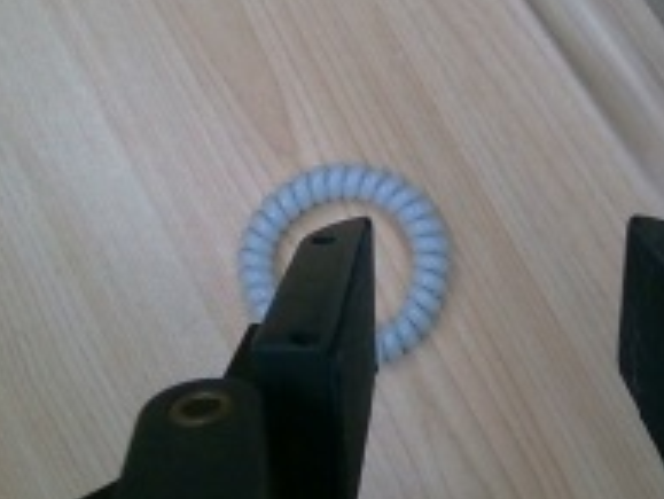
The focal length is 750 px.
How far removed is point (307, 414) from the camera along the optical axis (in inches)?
2.96

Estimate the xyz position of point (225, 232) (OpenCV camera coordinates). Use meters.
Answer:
(-0.027, -0.005, 0.201)

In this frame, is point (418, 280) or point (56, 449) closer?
point (418, 280)

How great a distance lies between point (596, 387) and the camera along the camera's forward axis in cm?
17.8

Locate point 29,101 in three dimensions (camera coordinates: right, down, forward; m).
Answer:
(-0.081, -0.041, 0.215)

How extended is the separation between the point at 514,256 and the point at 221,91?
0.089 metres

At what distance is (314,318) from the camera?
0.259ft

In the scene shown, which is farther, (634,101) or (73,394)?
(73,394)

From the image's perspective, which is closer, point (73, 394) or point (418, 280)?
point (418, 280)

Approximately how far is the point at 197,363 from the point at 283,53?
8.4 cm

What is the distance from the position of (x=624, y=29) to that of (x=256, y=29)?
3.84 inches

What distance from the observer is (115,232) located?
0.207 meters

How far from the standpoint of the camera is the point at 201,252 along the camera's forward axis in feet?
0.661

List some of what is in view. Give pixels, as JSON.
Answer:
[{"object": "ring", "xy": [418, 252]}]

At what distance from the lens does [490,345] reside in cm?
18.4

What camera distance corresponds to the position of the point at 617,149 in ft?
0.595

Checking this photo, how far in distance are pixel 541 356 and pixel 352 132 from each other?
7.5 cm

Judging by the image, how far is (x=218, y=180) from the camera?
20.2 centimetres
